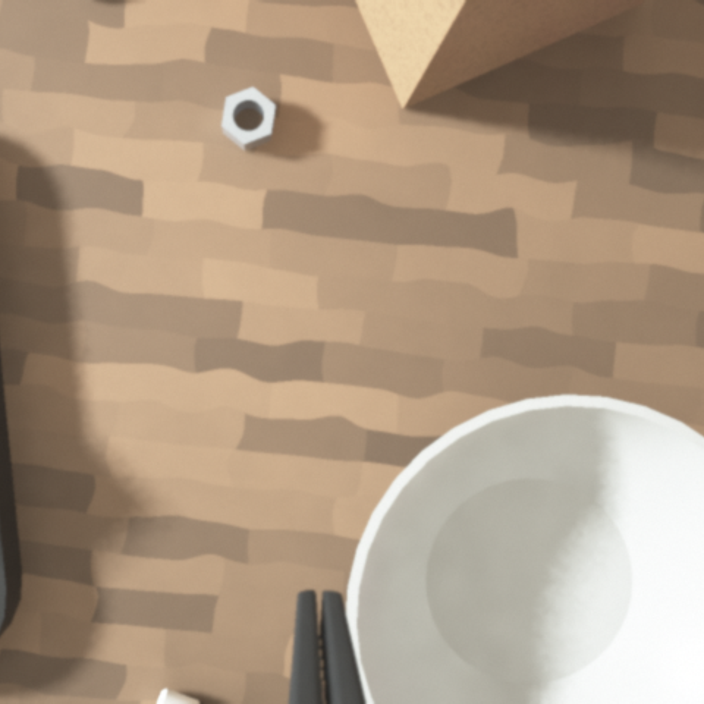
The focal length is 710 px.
Centering the claw on the nut means moving it 0.019 meters left and 0.066 meters up.
The bowl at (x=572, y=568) is located 0.143 meters from the end effector's fingertips.
For the fingers to line up with the point at (x=487, y=471), the hand should shift 0.062 meters right.
Looking down the gripper's axis, the fingertips are behind the nut by 0.150 meters.
Looking down the gripper's axis, the fingertips are behind the point at (x=487, y=471) by 0.095 meters.
To be level with the point at (x=599, y=355), the gripper must still advance 0.119 meters.
